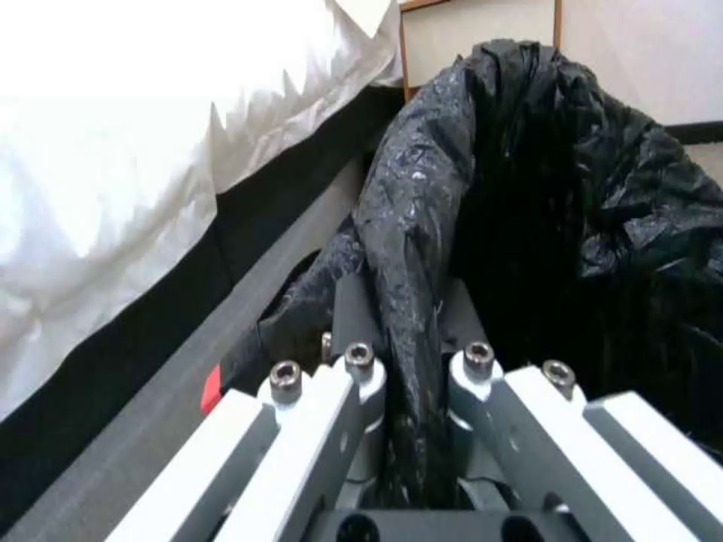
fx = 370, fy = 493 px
[request] Depth to the crinkly black bag at [422, 189], please. Measure in m. Round it. Leave out the unit.
[reply] 0.11
[request] Depth to the spot at [496, 92], please. Measure in m. Round it. Leave out the unit.
[reply] 0.15
[request] Depth to the spot at [297, 42], please. Measure in m. Round it. Leave out the unit.
[reply] 0.63
[request] Depth to the spot at [60, 262], please. Measure in m. Round it. Leave out the unit.
[reply] 0.33
[request] Depth to the spot at [698, 51], please. Measure in m. Round it. Leave out the unit.
[reply] 1.01
[request] Depth to the spot at [286, 71], please. Measure in m. Round it. Leave out the unit.
[reply] 0.60
[request] what is distance of the spot at [179, 111] to the camera
Measure in m. Round it. Leave out the unit.
[reply] 0.42
[request] depth of the spot at [169, 248]
Measure in m. Round it. Leave out the unit.
[reply] 0.42
